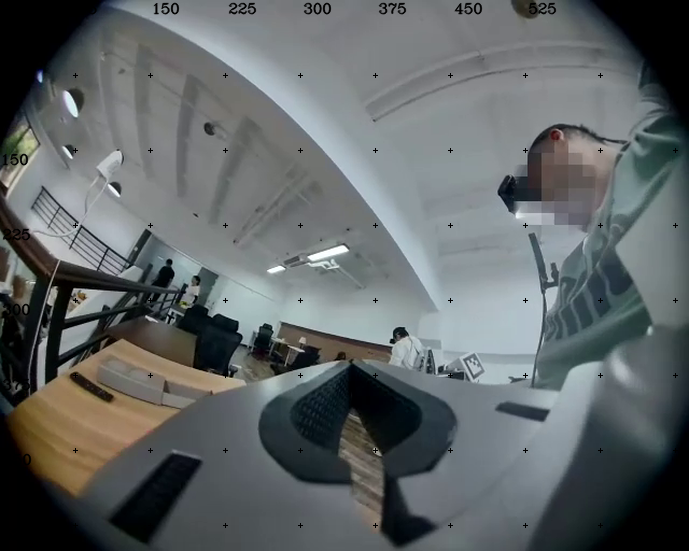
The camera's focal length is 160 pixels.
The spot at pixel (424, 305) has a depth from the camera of 8 feet.
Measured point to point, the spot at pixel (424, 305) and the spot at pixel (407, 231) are 5 feet apart.
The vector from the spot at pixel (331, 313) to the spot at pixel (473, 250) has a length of 12 feet.
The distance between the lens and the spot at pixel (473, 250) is 8 feet.
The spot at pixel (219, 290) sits 15 feet from the camera.
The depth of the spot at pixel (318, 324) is 15 feet.
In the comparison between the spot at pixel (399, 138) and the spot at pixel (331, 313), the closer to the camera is the spot at pixel (399, 138).
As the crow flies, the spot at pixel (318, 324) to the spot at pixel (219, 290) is 12 feet.
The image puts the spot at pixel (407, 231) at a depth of 5 feet.
